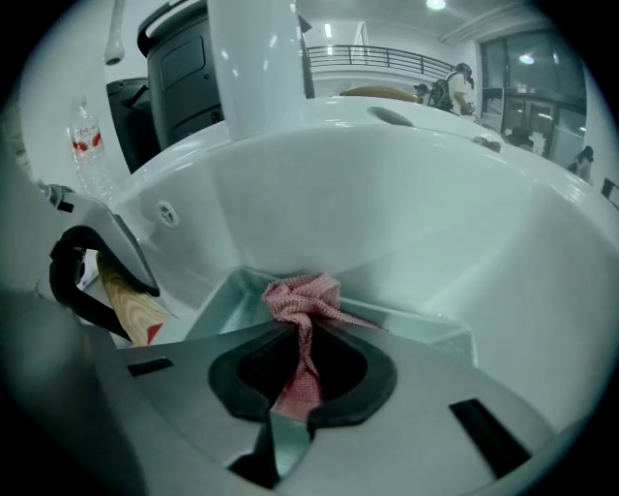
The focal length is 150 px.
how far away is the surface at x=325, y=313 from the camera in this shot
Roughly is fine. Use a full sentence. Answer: The camera is separated from the surface at x=325, y=313 by 10 centimetres.
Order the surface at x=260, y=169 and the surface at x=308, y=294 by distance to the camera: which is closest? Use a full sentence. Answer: Checking the surface at x=260, y=169 against the surface at x=308, y=294, the one with less depth is the surface at x=260, y=169.
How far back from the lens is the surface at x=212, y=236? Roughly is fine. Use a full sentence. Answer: The depth at the surface at x=212, y=236 is 10 centimetres.
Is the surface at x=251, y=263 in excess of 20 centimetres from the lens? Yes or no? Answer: no
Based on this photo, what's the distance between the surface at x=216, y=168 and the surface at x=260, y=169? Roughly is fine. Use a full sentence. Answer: The distance from the surface at x=216, y=168 to the surface at x=260, y=169 is 3 centimetres.
